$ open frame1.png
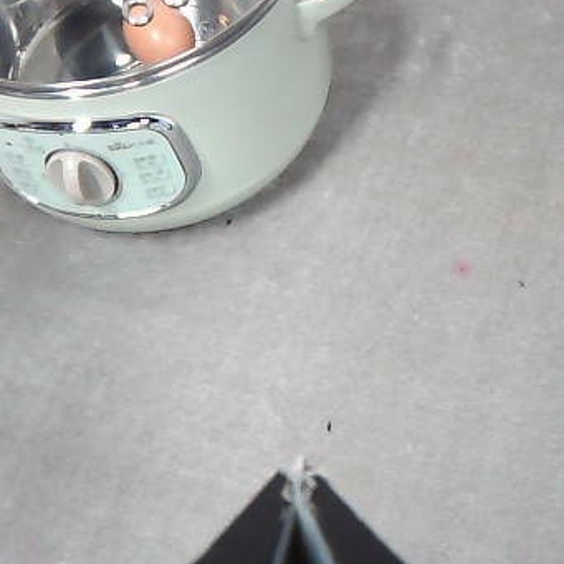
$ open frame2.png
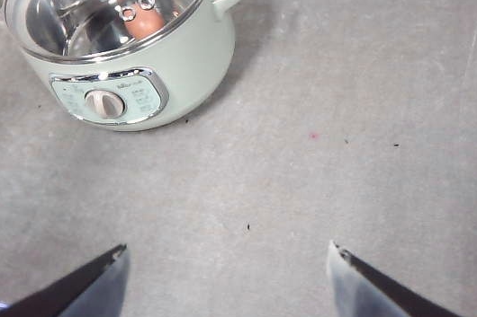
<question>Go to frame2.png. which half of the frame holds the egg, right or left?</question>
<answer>left</answer>
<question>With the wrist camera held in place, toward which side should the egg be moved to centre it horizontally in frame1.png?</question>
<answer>right</answer>
